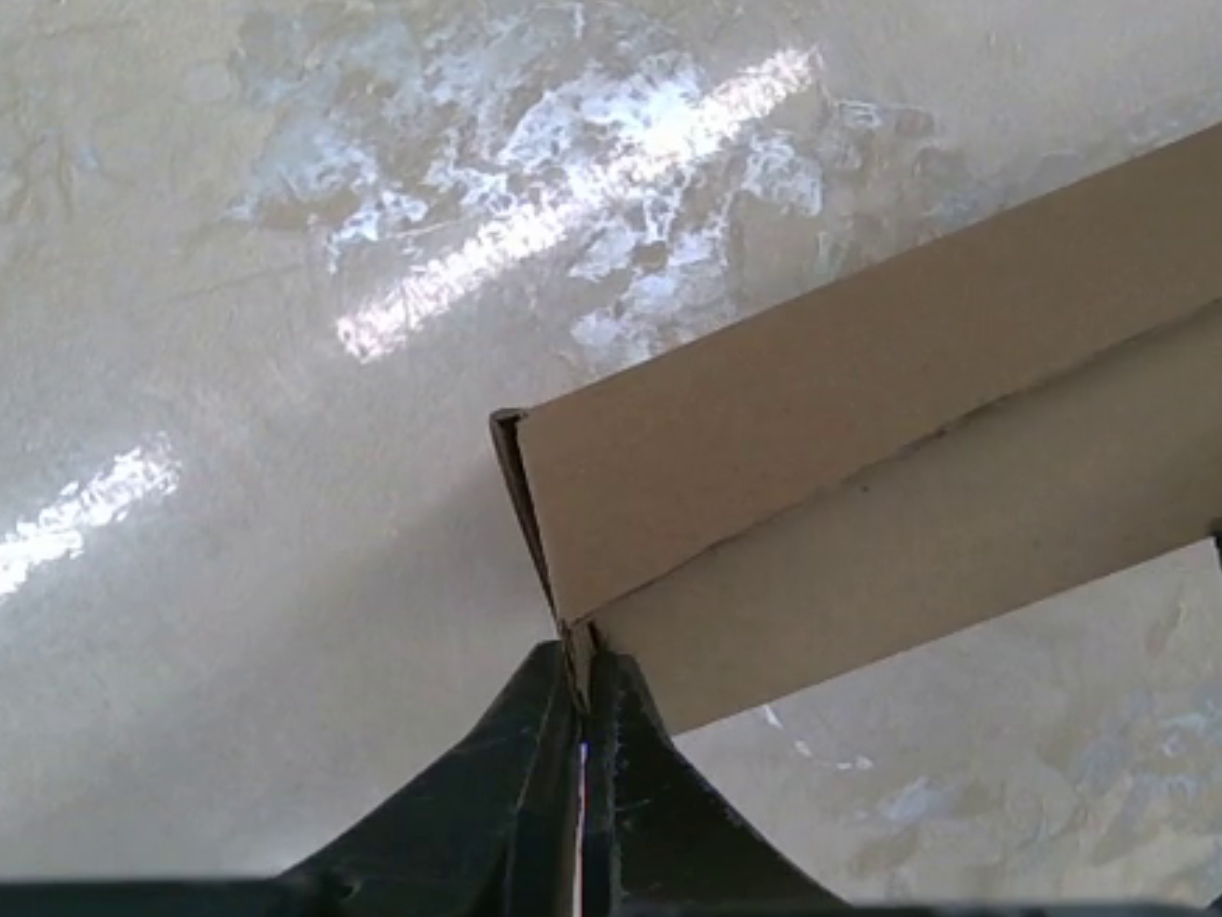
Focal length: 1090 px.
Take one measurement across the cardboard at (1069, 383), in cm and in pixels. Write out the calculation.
Actual span ≈ 5.4 cm
Opposite edges: (1001, 217), (1142, 561)
Span in pixels = √((1142 − 1001)² + (561 − 217)²) = 372 px
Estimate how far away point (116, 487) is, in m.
0.223
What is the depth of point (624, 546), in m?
0.134
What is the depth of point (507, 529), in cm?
23.9
